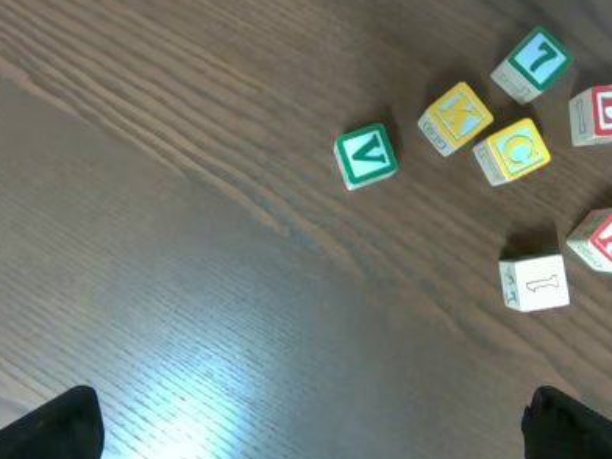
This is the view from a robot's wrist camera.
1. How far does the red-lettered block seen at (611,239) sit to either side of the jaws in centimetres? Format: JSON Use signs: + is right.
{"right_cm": 18.0}
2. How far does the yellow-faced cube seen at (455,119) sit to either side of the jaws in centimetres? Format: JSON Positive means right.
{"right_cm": 8.8}
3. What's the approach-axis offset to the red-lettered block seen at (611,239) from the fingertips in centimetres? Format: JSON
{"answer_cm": 19.8}
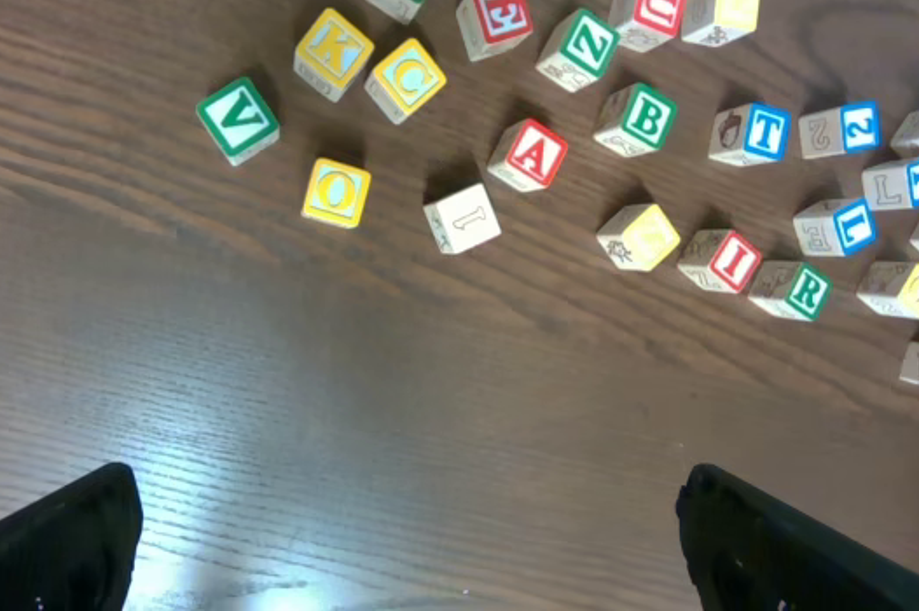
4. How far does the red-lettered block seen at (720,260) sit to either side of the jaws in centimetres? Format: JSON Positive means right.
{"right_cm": 19.6}
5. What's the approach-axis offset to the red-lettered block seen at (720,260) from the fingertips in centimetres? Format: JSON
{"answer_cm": 25.4}
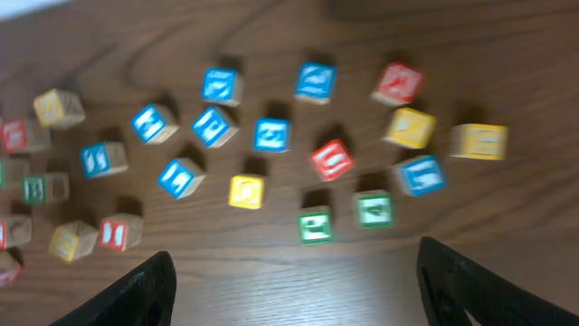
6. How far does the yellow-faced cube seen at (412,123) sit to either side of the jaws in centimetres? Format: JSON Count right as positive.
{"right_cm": 11.4}
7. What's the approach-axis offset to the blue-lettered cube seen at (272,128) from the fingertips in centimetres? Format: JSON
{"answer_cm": 20.1}
